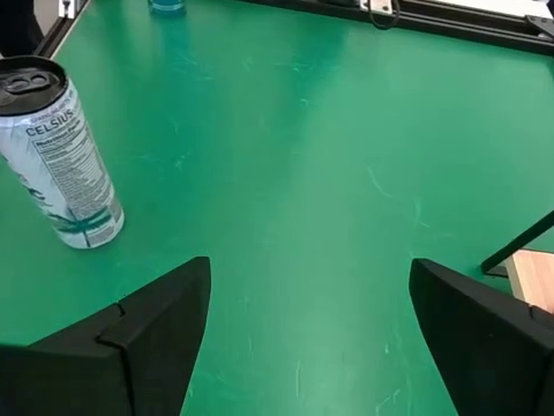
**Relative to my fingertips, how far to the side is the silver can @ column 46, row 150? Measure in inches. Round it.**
Left by 6 in.

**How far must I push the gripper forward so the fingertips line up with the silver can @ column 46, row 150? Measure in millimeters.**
131 mm.

